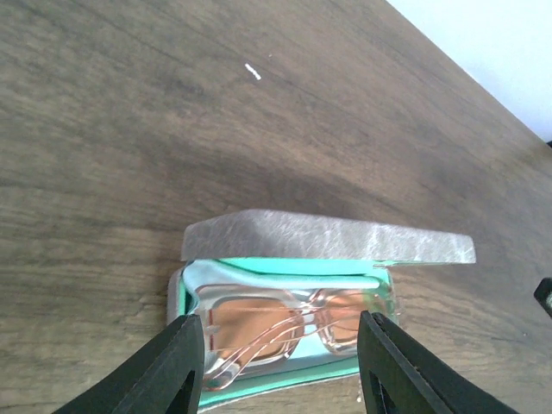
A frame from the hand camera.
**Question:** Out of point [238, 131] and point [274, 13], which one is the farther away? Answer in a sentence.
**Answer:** Point [274, 13], it's more distant.

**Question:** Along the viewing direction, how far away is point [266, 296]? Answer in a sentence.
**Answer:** I'd say 19.4 centimetres.

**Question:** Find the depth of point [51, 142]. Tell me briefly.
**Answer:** 15.9 centimetres.

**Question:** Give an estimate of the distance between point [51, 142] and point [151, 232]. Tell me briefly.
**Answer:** Just about 6.3 centimetres.

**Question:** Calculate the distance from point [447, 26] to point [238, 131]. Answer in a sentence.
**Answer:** I'd say 43.3 centimetres.

